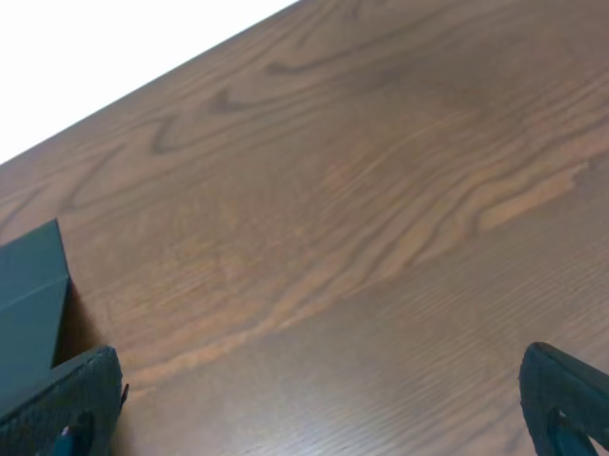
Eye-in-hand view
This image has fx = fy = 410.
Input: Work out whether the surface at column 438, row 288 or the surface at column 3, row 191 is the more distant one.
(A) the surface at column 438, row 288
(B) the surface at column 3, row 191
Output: B
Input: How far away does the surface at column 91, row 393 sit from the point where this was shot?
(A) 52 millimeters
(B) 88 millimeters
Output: B
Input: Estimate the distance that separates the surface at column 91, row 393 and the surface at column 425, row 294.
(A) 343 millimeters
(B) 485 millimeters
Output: A
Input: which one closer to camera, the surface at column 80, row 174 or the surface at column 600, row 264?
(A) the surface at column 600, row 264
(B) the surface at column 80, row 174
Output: A
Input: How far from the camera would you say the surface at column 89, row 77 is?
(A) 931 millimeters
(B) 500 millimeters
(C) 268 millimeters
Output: B
